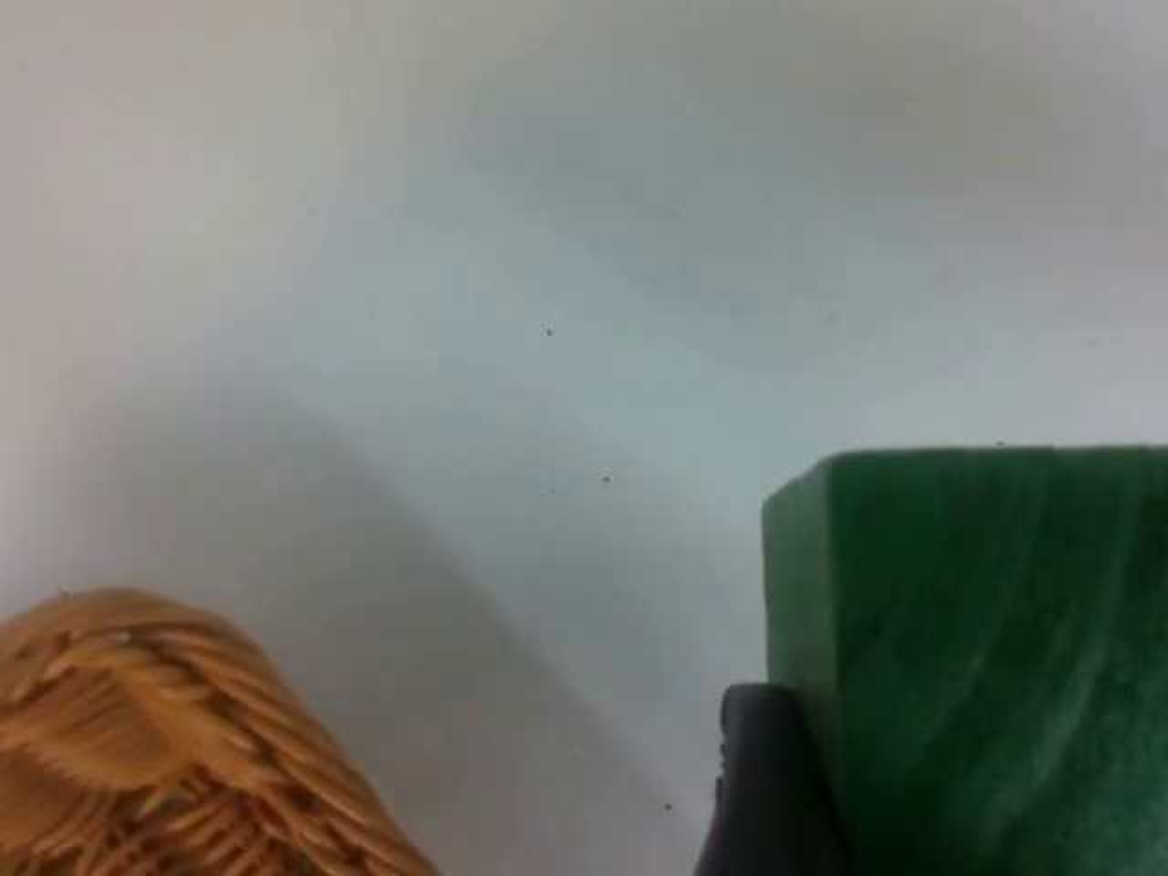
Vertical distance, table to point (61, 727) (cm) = 5
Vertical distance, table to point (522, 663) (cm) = 0
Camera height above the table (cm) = 27
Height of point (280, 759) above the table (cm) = 7
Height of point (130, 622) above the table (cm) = 7
